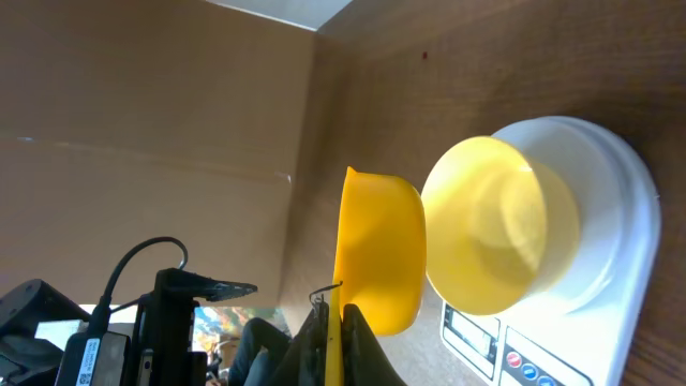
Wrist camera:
Between point 470,91 and point 549,235, which is further from where the shot was taken? point 470,91
Between point 596,125 and point 579,23, which is further from where the shot was taken? point 579,23
Between point 637,252 and point 125,154, which is further from where the shot was taken? point 125,154
Depth to point 638,30, please. (Unit: centimeters) Leave out the unit. 23
Measure point 470,91 to point 549,235, straight line. (Unit: centimeters) Leave out the unit. 23
